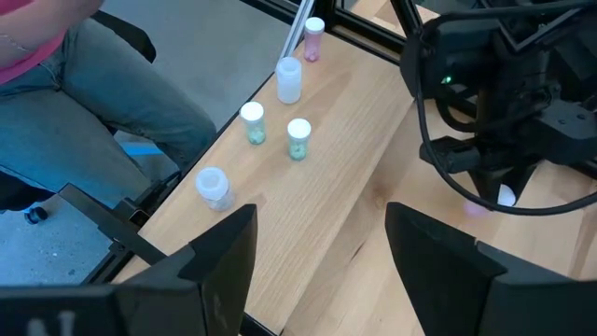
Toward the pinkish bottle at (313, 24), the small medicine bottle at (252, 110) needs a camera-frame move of 7 centimeters to the right, 13 centimeters up and 6 centimeters forward.
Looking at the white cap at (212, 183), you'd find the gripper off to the right in this shot.
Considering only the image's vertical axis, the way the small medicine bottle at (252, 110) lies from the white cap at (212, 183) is up.
